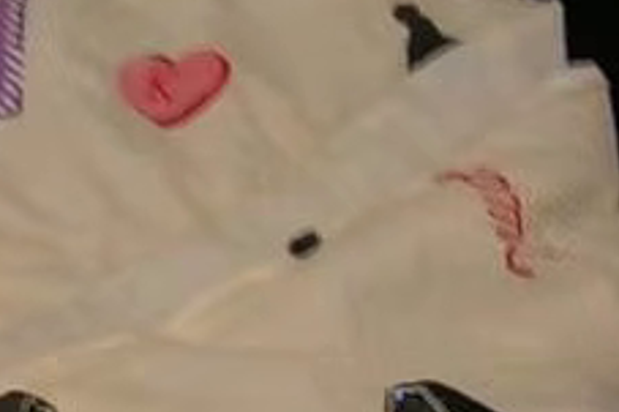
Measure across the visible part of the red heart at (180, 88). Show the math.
True size ≈ 6.5 cm
Opposite edges: (124, 95), (224, 84)
Apparent size = √((224 − 124)² + (95 − 84)²) = 101 px
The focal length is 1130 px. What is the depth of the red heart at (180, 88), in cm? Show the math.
Distance = focal length × true size / apparent size = 1130 × 6.5 / 101 = 72.7 cm
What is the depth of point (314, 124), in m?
0.692
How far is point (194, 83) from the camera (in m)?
0.723
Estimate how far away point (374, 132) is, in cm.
62.6
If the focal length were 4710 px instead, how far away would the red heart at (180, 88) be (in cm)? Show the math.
Distance = focal length × true size / apparent size = 4710 × 6.5 / 101 = 303.1 cm
